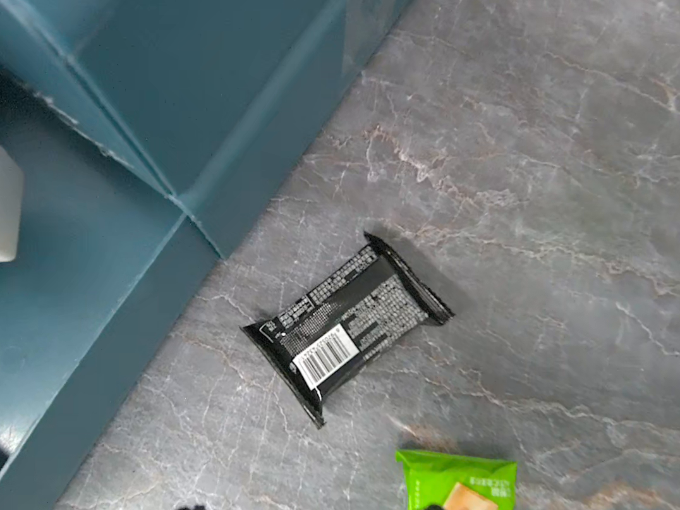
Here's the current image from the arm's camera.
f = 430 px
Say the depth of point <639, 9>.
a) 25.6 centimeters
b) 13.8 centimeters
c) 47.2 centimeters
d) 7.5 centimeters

a

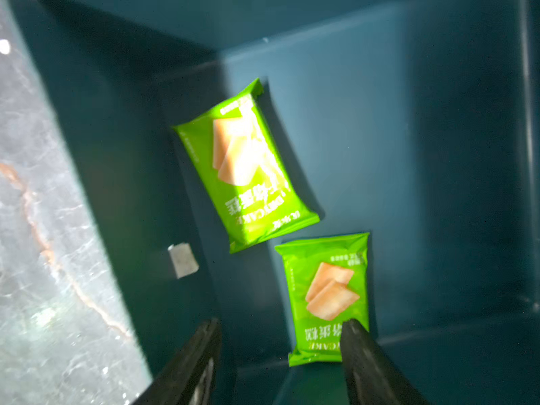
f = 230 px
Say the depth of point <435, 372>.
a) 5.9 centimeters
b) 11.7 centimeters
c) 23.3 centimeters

b

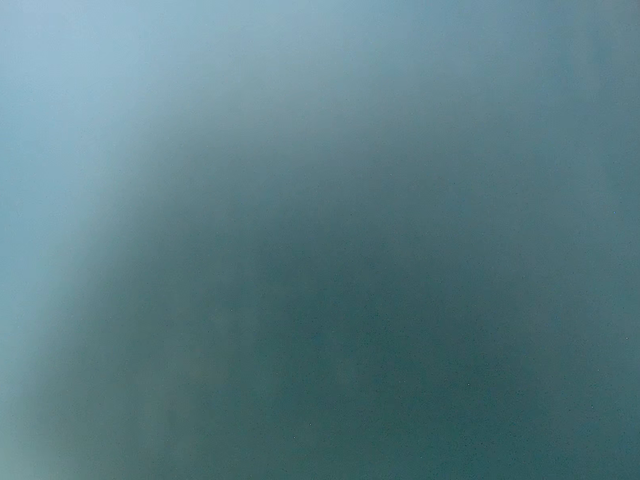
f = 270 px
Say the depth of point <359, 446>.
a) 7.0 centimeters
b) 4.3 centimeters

b

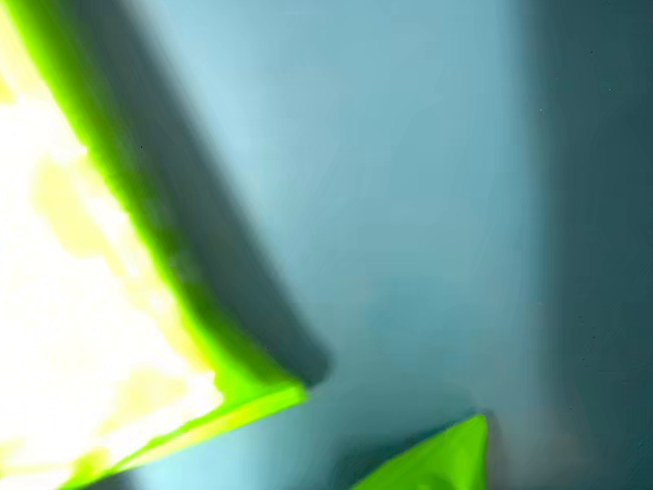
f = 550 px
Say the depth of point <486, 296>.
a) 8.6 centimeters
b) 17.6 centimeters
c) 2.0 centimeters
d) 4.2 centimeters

a

